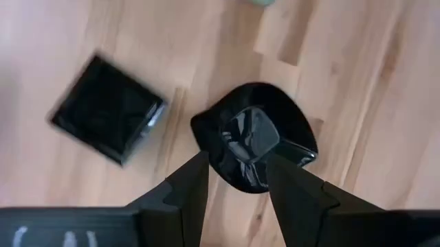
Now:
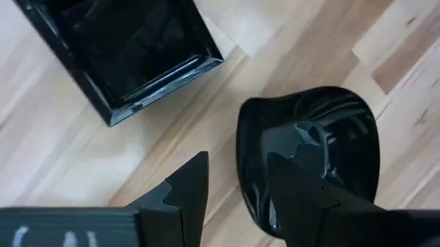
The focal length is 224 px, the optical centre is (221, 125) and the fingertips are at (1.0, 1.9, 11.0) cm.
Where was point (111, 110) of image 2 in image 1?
[119, 157]
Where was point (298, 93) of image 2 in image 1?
[226, 95]
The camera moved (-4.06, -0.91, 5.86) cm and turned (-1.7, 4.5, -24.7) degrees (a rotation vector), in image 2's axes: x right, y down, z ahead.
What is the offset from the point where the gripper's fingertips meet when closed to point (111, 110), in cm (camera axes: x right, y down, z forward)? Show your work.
In image 1: (119, 157)
Lens distortion: small
Without the rotation = (119, 157) rotated by (1.7, -4.5, 24.7) degrees = (95, 100)
Shift in x = 95 - 111 = -16 px
Pixels from centre = 95 - 221 = -126 px
Depth = (focal length × move right - pixels from centre × move ahead) / shift = (224 × (-4.06) - (-126) × 5.86) / (-16) = (-909.44 - (-738.36)) / (-16) = -171.08 / (-16) = 10.7 cm
Right of the camera = (x - centre x) × depth / focal length = (111 - 221) × 10.7 / 224 = -5.3 cm
Down from the camera = (y - centre y) × depth / focal length = (110 - 125) × 10.7 / 224 = -0.7 cm
Offset = (right, down, depth) - fingertips = (-5.3, -0.7, 10.7) - (1.0, 1.9, 11.0) = (-6.3, -2.6, -0.3) cm
If I closed now, would that point be between the fingertips? no
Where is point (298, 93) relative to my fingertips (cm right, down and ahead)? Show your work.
In image 1: (226, 95)
Lens distortion: small
Without the rotation = (226, 95) rotated by (1.7, -4.5, 24.7) degrees = (222, 90)
Shift in x = 222 - 298 = -76 px
Pixels from centre = 222 - 221 = 1 px
Depth = (focal length × move right - pixels from centre × move ahead) / shift = (224 × (-4.06) - 1 × 5.86) / (-76) = (-909.44 - 5.86) / (-76) = -915.3 / (-76) = 12.0 cm
Right of the camera = (x - centre x) × depth / focal length = (298 - 221) × 12.0 / 224 = 4.1 cm
Down from the camera = (y - centre y) × depth / focal length = (93 - 125) × 12.0 / 224 = -1.7 cm
Offset = (right, down, depth) - fingertips = (4.1, -1.7, 12.0) - (1.0, 1.9, 11.0) = (3.1, -3.6, 1.0) cm
If I closed now, would that point be between the fingertips? no
